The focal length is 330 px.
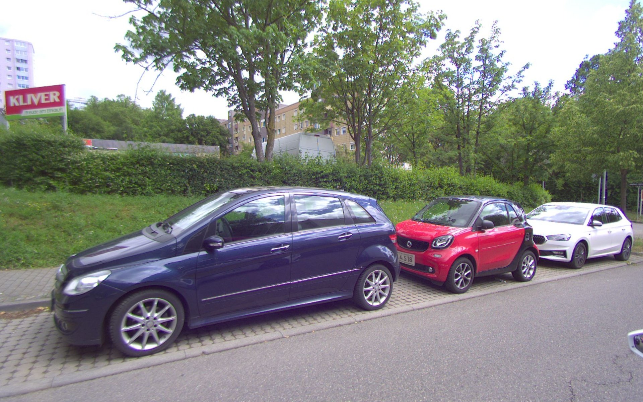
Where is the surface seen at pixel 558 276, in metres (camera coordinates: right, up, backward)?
(4.76, -1.42, -6.68)

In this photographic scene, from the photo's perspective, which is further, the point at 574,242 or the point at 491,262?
the point at 574,242

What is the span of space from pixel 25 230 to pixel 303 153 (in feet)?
26.0

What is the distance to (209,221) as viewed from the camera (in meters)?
3.60

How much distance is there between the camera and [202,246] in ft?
11.0

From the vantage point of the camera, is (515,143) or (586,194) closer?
(515,143)

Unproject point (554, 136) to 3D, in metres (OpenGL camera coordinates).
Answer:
(9.40, 2.60, -13.43)

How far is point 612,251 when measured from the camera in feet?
29.2

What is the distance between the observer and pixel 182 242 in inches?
128

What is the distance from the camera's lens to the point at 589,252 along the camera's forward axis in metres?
8.04

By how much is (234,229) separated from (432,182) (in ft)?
41.2

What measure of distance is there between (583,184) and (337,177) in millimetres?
28056

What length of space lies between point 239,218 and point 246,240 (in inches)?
59.0

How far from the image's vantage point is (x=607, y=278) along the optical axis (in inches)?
261

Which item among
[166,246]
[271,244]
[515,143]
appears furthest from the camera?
[515,143]

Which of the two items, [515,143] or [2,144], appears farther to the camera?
[515,143]

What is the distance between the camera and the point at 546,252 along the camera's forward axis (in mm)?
7543

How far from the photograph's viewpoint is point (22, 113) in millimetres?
8235

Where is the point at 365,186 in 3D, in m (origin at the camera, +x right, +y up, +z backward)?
(1.68, 0.67, -13.22)

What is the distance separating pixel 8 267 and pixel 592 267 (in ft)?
37.9

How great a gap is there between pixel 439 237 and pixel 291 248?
299 cm

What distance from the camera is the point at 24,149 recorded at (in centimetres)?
770

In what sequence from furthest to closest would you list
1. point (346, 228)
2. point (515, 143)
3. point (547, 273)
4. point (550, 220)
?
point (515, 143) > point (550, 220) > point (547, 273) > point (346, 228)
